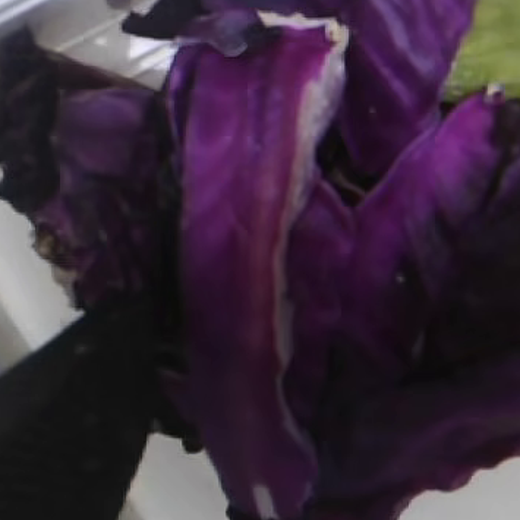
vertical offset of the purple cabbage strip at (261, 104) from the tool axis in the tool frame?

up by 1.4 inches

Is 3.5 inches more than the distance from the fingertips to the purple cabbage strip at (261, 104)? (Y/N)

Y

